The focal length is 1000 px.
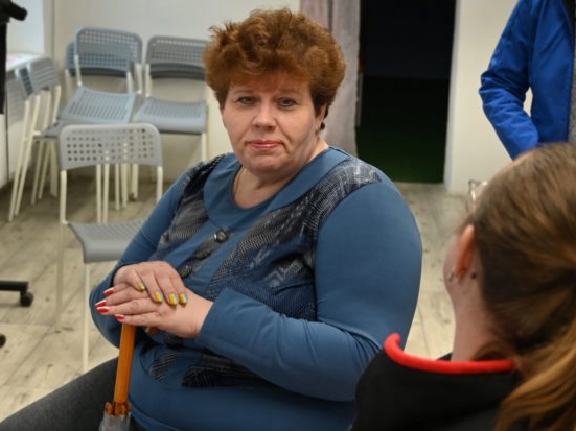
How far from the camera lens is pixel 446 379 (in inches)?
44.2

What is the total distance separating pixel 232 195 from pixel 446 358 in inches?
29.2

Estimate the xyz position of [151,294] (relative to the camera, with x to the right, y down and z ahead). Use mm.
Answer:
(-242, 140, 1760)

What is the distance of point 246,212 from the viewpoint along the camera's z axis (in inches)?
75.0

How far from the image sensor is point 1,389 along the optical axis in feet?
11.7

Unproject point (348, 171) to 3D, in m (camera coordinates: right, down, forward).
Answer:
(0.11, -0.08, 1.85)

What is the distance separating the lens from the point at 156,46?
614 cm

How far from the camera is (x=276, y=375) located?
5.58 ft

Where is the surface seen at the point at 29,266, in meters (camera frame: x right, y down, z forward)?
(-1.25, 0.25, 4.82)

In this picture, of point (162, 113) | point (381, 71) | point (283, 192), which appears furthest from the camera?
point (381, 71)

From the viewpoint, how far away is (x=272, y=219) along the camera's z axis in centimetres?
184

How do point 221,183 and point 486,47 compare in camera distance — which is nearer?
point 221,183

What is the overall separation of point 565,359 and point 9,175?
528 centimetres

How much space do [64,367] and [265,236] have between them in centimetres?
218

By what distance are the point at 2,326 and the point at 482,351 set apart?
329 centimetres

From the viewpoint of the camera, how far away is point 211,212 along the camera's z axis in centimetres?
196

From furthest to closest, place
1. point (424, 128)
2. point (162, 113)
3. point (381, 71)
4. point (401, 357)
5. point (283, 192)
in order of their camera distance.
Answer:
point (381, 71), point (424, 128), point (162, 113), point (283, 192), point (401, 357)

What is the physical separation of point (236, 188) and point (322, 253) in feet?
0.98

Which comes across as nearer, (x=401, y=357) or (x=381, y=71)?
(x=401, y=357)

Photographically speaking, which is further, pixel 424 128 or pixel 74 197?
pixel 424 128

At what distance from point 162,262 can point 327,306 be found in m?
0.32

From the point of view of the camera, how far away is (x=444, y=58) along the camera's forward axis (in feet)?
33.8

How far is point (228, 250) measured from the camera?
6.07 feet
